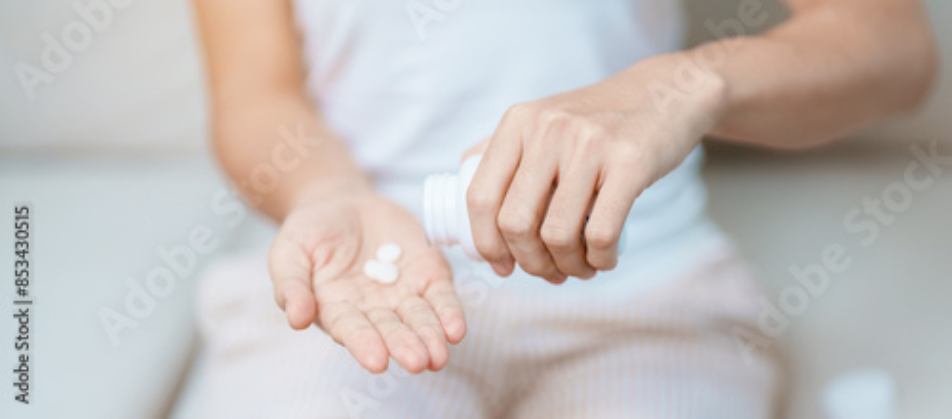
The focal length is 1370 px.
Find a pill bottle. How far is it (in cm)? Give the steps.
Position in the image: (456, 210)
Opposite edges: (423, 200), (623, 252)
Size in the image = sqrt((623 - 423)^2 + (252 - 200)^2) = 207 px
Physical size: about 9.5 cm
Distance = focal length * physical size / size in the image = 1370 * 9.5 / 207 = 62.9 cm
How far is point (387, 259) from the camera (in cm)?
70.0
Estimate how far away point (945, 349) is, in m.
0.77
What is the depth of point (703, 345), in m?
0.72
